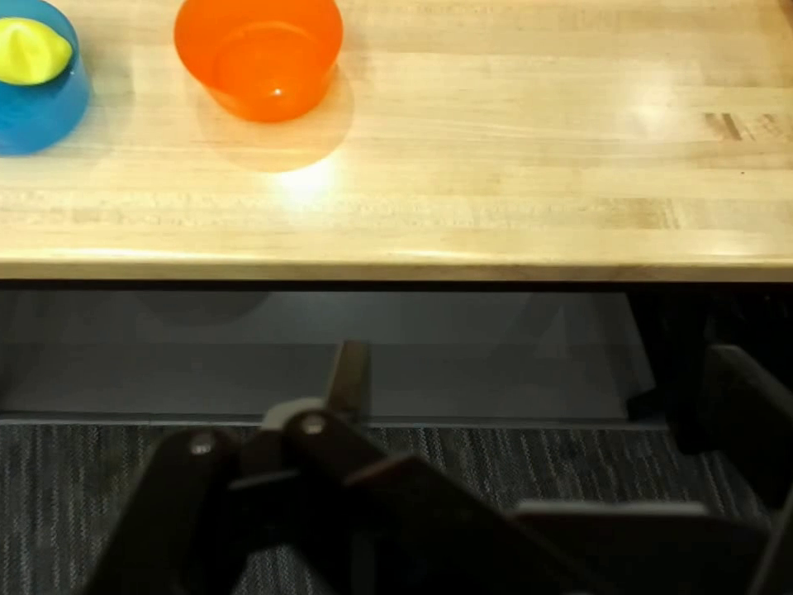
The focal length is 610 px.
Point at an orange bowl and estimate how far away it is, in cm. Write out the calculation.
Position in the image: (259, 46)
Edges: (182, 60), (335, 60)
Apparent size = 335 − 182 = 153 px
True size ≈ 11.1 cm
Depth = focal length × true size ÷ apparent size = 610 × 11.1 ÷ 153 = 44.3 cm
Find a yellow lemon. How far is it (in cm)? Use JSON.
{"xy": [21, 52], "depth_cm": 42.4}
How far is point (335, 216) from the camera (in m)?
0.45
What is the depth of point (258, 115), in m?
0.45
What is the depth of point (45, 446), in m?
1.36
